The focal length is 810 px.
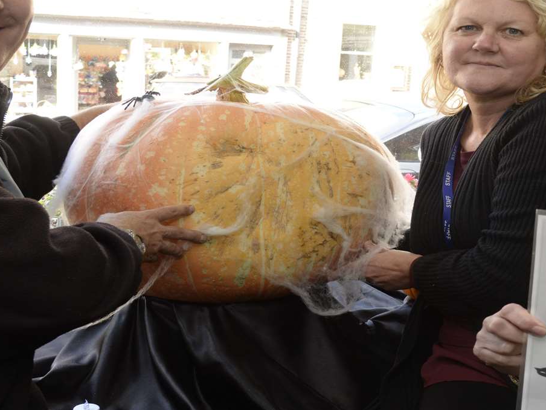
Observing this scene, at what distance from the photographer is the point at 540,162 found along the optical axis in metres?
1.51

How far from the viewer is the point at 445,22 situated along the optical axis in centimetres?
183

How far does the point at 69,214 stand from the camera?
171cm

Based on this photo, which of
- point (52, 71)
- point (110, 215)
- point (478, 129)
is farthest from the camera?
point (52, 71)

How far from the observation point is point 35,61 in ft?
7.29

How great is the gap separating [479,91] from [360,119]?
2.57 ft

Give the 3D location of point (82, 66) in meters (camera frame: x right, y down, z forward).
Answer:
(-0.51, -0.37, 2.27)

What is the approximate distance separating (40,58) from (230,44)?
508 mm

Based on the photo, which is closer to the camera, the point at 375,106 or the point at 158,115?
the point at 158,115

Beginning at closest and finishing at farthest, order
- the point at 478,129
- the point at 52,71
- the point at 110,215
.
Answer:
1. the point at 110,215
2. the point at 478,129
3. the point at 52,71

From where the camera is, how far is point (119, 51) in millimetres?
2300

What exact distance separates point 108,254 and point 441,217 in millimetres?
719

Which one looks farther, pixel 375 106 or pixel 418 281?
pixel 375 106

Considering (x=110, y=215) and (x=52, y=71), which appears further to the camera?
(x=52, y=71)

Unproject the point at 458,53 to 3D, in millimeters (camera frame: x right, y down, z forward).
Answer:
(402, -330, 1722)

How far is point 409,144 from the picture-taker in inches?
100

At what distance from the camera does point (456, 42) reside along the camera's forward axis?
1722mm

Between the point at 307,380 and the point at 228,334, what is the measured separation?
0.19 metres

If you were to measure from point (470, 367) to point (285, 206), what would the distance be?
500mm

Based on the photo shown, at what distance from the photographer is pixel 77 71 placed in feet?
7.44

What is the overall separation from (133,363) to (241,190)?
0.44 m

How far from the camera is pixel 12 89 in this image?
88.6 inches

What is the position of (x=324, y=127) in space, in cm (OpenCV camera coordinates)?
(10, -15, 159)
